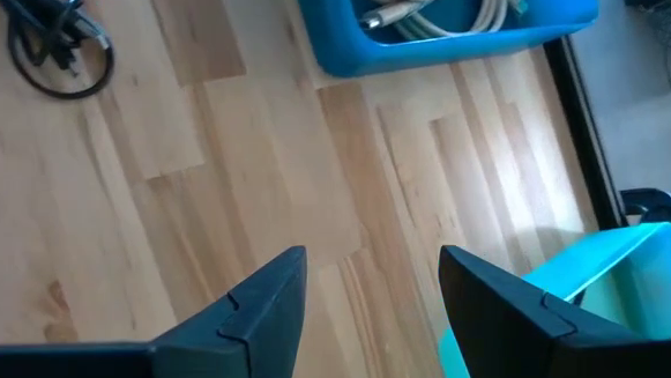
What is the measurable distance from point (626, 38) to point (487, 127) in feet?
8.020

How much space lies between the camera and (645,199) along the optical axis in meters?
0.410

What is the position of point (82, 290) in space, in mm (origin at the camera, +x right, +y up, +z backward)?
(-132, -53, -195)

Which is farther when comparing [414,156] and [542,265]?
[542,265]

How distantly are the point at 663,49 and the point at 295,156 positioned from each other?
9.753 ft

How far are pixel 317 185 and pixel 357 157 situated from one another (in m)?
0.039

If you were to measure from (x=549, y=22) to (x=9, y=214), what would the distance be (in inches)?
17.11

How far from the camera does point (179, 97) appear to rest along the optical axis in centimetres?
22.9

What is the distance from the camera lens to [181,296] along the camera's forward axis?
21.5cm

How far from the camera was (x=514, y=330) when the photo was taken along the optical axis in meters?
0.068

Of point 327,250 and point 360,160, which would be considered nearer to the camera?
point 327,250

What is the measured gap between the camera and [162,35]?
0.755 ft

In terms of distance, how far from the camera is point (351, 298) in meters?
0.262

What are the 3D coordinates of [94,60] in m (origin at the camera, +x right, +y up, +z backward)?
(-0.135, 0.072, -0.212)

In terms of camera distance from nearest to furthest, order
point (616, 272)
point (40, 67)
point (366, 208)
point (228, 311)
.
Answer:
point (228, 311) → point (40, 67) → point (366, 208) → point (616, 272)

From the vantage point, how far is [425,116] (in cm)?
31.1

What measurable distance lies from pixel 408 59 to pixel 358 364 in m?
0.213

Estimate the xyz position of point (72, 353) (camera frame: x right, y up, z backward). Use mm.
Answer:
(-24, -15, -34)

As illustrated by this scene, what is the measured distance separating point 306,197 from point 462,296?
17.6 cm

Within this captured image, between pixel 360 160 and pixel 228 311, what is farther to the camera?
pixel 360 160

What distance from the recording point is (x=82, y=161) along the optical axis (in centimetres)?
20.3

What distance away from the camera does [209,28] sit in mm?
243

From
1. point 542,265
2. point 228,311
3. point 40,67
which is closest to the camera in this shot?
point 228,311
